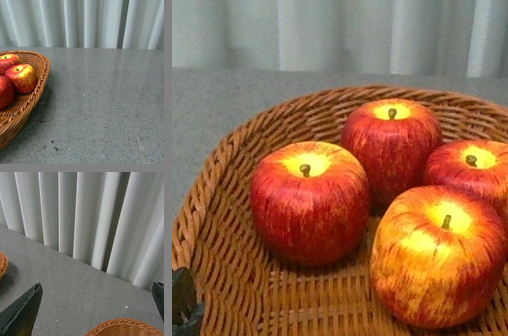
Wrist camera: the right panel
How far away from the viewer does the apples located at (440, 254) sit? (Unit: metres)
0.242 metres.
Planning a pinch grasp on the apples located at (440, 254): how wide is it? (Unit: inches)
2.6 inches.
